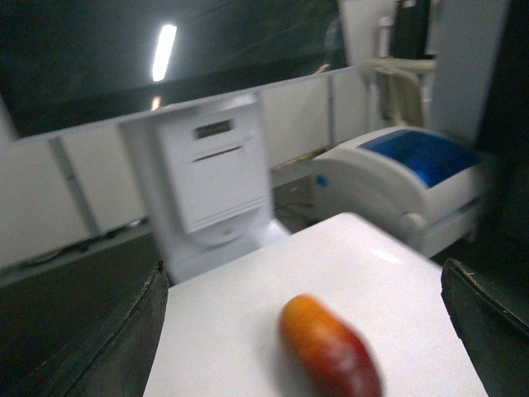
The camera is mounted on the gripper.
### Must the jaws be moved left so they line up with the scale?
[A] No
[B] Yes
B

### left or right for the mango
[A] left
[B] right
B

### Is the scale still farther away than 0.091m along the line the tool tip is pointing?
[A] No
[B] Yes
B

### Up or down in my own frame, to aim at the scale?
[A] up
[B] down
B

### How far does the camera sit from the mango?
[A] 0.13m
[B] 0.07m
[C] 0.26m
C

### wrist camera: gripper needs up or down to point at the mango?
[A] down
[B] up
A

